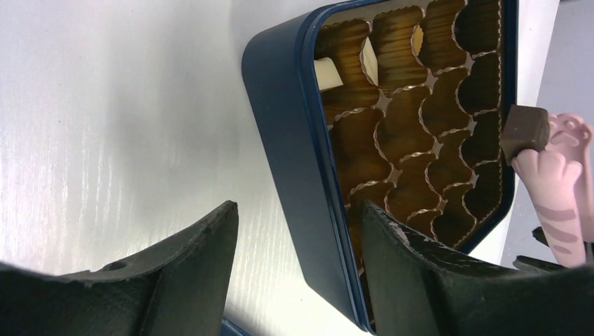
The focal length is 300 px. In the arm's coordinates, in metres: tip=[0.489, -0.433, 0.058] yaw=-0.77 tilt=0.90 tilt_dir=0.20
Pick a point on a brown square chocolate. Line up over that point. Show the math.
Brown square chocolate: pixel (524, 132)
Spot straight below the gripper: (260, 191)
Offset right in the image ≈ 0.110 m
Offset up in the image ≈ 0.034 m
Image right, in the arm's axes = (cos(yaw), sin(yaw)) = (cos(-0.77), sin(-0.77)) = (0.718, -0.696)
Image up, in the arm's axes = (-sin(yaw), cos(yaw)) = (0.696, 0.718)
Move = offset right * image right + offset up * image up = 0.110 * (0.718, -0.696) + 0.034 * (0.696, 0.718) = (0.103, -0.052) m
Goal = tip + move = (0.489, -0.433) + (0.103, -0.052) = (0.592, -0.485) m
Length of the move = sqrt(0.103^2 + (-0.052)^2) = 0.115 m
Lined up before the move (within 0.02 m)? 0.115 >= 0.02, so no
